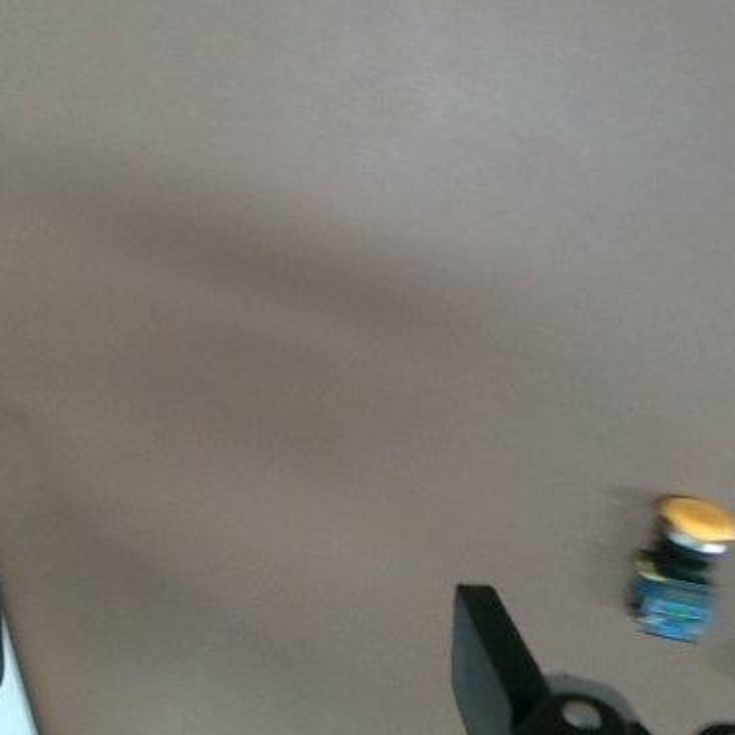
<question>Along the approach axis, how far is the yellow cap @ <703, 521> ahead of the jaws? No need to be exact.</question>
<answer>11 in.</answer>
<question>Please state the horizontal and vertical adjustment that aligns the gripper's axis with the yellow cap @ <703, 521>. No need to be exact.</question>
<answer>10 in right, then 3 in down.</answer>
